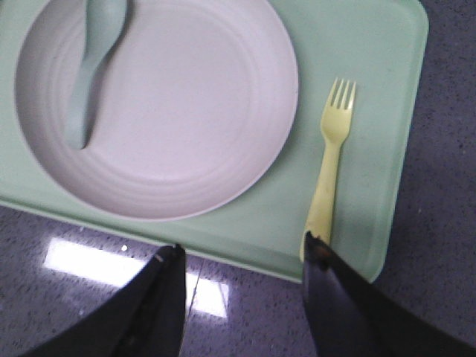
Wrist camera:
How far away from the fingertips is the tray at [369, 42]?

27.8cm

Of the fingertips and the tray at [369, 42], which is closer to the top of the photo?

the tray at [369, 42]

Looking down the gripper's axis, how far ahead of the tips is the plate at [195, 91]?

22.5cm

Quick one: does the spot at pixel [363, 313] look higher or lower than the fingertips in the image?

lower

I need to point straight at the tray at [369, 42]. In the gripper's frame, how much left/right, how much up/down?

right by 11.3cm and up by 6.2cm

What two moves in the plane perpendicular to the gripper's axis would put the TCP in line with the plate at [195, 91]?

left by 3.9cm and up by 2.3cm

